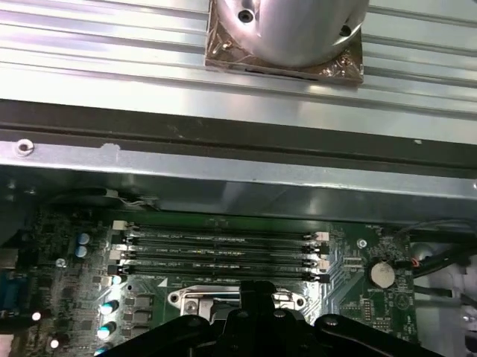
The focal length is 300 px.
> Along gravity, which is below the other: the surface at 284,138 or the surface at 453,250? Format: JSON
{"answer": "surface at 453,250"}
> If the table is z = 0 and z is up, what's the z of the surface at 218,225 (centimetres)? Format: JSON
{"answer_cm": 2.4}
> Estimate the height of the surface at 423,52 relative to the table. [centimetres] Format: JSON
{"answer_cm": 0.0}
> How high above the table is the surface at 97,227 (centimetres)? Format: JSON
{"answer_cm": 2.2}
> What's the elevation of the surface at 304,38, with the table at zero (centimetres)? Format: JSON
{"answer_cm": 4.4}
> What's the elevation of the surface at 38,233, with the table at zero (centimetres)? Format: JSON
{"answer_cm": 2.2}
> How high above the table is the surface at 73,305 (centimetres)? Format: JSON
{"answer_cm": 2.2}
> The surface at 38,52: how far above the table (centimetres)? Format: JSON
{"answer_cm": 0.0}
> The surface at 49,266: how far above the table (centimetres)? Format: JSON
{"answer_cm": 2.2}
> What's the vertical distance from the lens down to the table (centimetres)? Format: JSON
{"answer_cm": 25.3}
